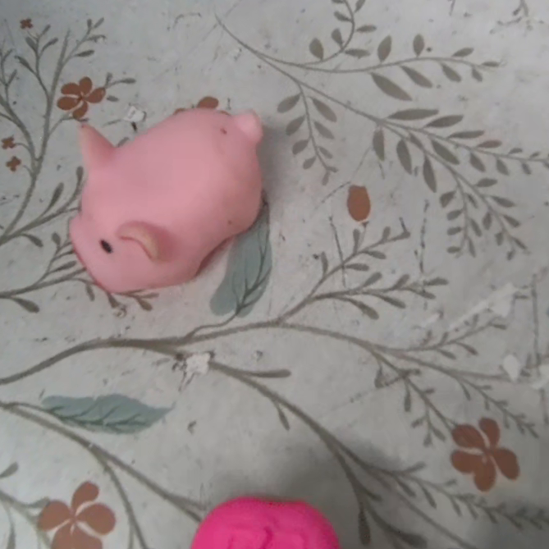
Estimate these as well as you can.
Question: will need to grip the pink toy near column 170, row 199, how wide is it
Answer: Something like 3.8 cm.

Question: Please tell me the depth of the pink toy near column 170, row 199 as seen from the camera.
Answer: That's 11.6 cm.

